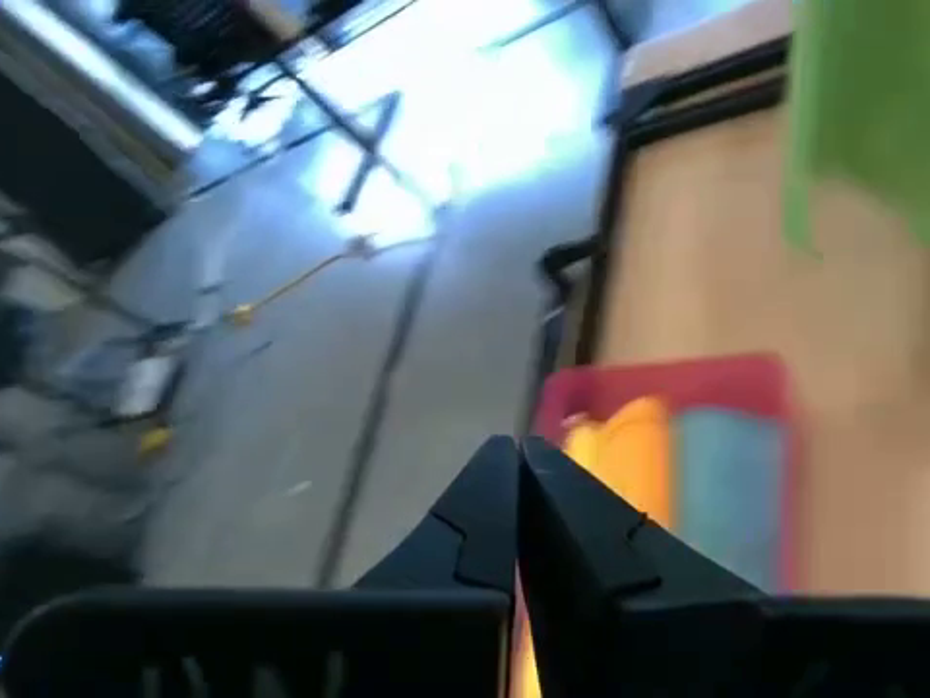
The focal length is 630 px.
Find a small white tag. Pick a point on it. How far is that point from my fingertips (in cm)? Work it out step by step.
Where the fingertips would meet: pixel (515, 464), depth ~ 11.0 cm
Small white tag: pixel (152, 371), depth ~ 295.6 cm
Forward = object depth - fingertip depth = 295.6 - 11.0 = 284.6 cm
Right of the fingertips ~ -145.3 cm
Down from the fingertips ~ 5.8 cm
Straight-line distance = sqrt(forward**2 + right**2 + down**2) = sqrt(284.6**2 + (-145.3)**2 + 5.8**2) = 319.6 cm
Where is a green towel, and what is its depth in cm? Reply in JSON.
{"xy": [898, 125], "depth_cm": 35.7}
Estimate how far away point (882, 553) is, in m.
0.382
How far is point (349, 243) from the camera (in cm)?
272.8
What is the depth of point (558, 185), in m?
2.094
